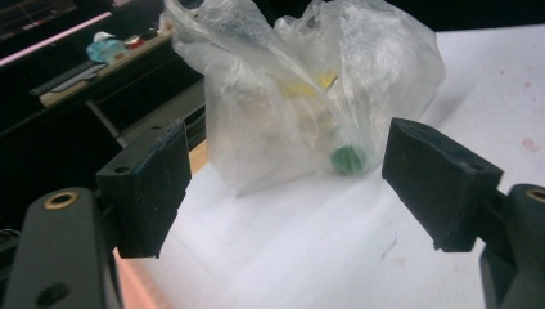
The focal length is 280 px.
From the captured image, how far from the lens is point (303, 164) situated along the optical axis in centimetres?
31.3

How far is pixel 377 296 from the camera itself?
0.208 metres

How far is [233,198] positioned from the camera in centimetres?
34.7

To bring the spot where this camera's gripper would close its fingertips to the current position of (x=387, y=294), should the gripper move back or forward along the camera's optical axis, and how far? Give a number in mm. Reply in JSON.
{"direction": "forward", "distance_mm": 100}

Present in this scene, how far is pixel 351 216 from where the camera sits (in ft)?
0.878

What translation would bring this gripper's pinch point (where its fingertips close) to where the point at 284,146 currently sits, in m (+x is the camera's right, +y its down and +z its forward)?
(0.008, -0.005, 0.191)

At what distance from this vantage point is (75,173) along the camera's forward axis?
4.992 ft

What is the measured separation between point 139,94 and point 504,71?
156.9 cm

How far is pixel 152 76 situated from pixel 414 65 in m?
1.540

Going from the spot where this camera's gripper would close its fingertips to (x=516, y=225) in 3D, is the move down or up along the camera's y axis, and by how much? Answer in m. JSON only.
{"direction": "down", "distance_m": 0.020}

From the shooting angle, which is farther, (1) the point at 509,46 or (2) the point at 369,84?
(1) the point at 509,46

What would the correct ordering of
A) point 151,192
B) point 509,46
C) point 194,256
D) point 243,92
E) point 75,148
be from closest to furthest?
point 151,192 < point 243,92 < point 194,256 < point 509,46 < point 75,148

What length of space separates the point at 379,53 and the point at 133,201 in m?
0.275

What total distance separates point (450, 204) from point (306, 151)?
8.77 inches

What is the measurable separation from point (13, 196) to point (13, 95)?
53.0 cm

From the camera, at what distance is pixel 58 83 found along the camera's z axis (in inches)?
44.24

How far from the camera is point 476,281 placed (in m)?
0.194

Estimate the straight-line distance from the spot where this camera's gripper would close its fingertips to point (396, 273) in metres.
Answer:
0.171

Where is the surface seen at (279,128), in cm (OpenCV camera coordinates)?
(0.7, -2.8, 28.6)

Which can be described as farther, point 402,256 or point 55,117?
point 55,117

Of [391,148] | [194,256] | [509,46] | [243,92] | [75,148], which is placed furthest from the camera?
[75,148]

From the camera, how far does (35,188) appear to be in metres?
1.495

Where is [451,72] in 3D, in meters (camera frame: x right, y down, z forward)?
(0.246, -0.113, 0.382)

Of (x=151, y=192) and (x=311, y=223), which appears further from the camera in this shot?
(x=311, y=223)

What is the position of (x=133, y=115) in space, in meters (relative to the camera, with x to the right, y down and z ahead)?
(-0.767, -0.218, 1.524)

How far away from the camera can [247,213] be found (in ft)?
1.051

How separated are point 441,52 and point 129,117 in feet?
4.933
